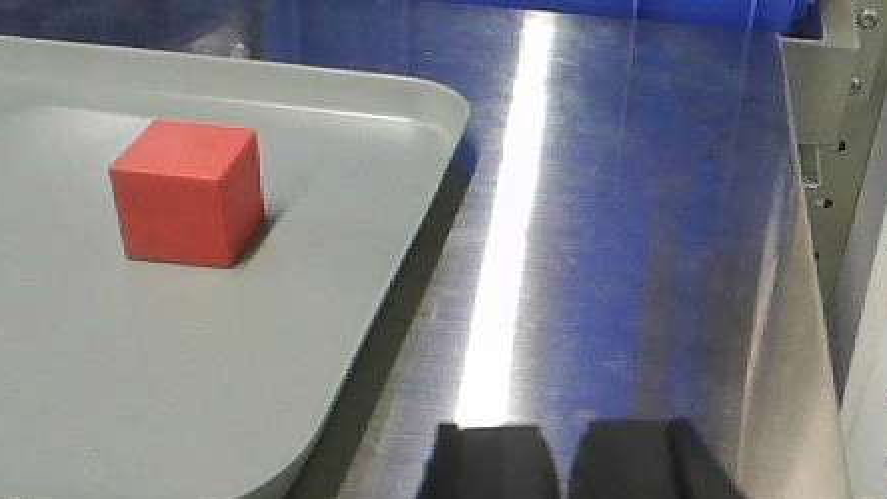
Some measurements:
Camera view: the tray at pixel <116, 400> left or right of the gripper?
That's left.
What is the Euclidean distance from the gripper fingertips to the red block? A rough figure will do.
About 23 cm straight-line.
gripper pushed 10 cm where it points... still short of the tray at pixel <116, 400>? (Y/N)
Y
